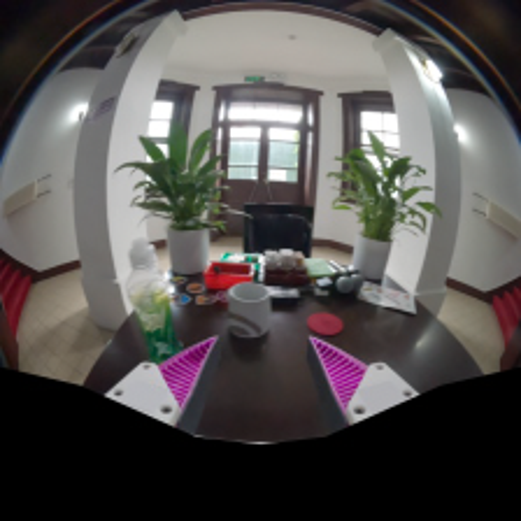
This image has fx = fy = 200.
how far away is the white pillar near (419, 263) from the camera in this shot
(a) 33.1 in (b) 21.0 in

a

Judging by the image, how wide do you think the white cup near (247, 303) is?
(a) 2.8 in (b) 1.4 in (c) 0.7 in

a

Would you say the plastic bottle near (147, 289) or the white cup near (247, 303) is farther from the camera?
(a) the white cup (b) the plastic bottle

a

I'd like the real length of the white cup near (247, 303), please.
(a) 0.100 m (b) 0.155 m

a

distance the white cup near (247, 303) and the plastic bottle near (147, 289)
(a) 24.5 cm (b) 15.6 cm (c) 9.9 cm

b

